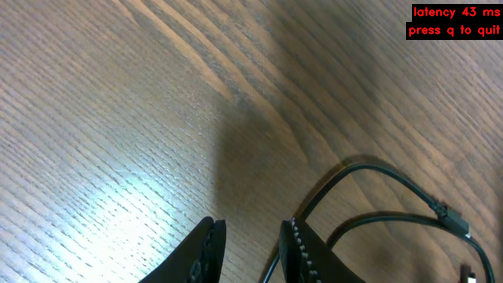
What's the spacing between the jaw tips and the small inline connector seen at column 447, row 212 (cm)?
The small inline connector seen at column 447, row 212 is 17.2 centimeters away.
